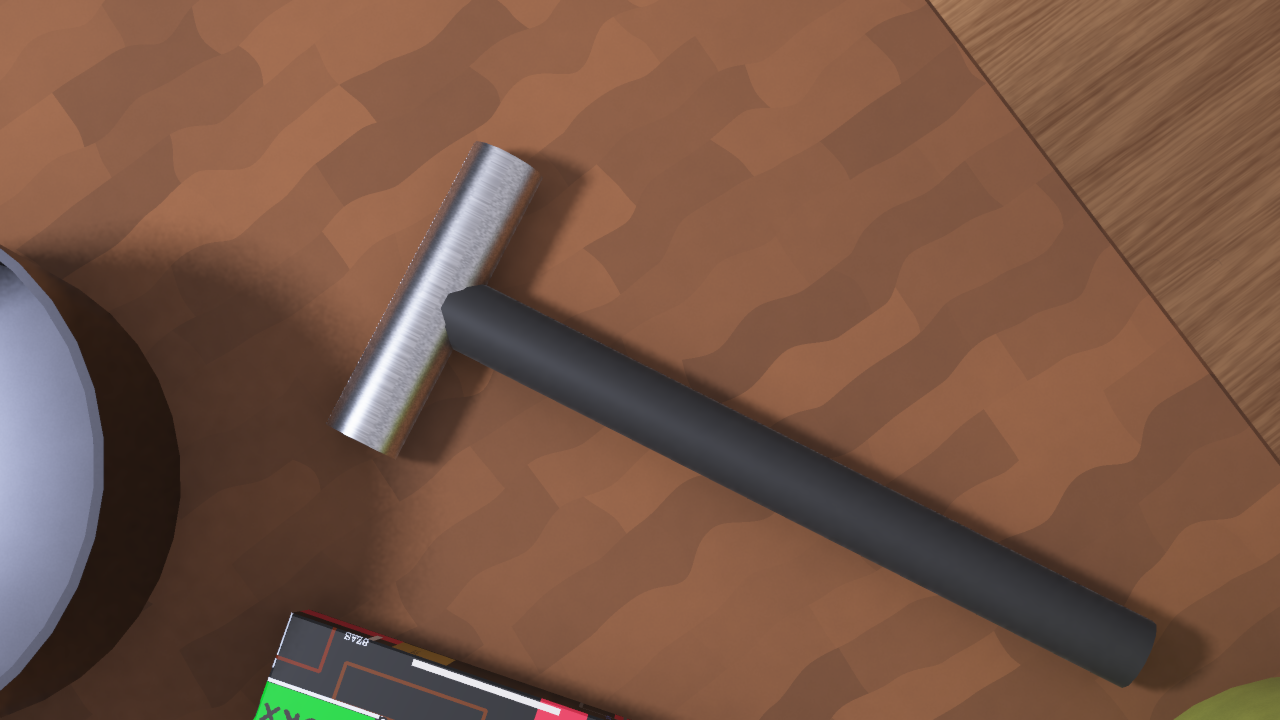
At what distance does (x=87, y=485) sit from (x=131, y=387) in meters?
0.06

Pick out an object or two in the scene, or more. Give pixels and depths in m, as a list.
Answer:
- hammer (691, 429): 0.574 m

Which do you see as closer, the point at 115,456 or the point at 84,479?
the point at 115,456

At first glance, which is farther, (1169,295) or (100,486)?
(1169,295)

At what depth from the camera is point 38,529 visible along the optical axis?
59.0cm

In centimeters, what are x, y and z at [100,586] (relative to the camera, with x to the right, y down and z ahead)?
(-16.5, 6.9, 52.2)

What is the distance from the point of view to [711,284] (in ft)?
1.98

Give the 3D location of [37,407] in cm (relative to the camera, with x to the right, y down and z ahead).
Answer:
(-21.0, 1.7, 59.5)

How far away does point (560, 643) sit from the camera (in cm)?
59.1

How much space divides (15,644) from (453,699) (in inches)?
6.16

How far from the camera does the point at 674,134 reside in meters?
0.61

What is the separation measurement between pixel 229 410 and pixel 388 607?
8.9 cm

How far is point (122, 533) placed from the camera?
1.733 ft

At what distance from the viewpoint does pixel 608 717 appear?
22.38 inches

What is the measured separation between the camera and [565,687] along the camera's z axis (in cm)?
58.9

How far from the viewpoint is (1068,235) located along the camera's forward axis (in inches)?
23.91

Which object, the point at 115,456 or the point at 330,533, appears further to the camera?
the point at 330,533

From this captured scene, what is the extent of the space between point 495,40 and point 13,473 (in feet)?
0.74
